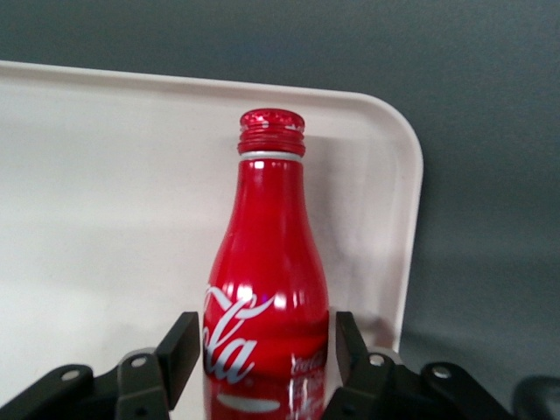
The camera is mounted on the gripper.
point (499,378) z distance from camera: 16 centimeters
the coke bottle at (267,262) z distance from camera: 13 centimeters
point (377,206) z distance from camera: 17 centimeters
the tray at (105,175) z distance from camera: 19 centimeters
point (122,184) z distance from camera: 19 centimeters
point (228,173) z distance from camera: 18 centimeters
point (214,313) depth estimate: 13 centimeters
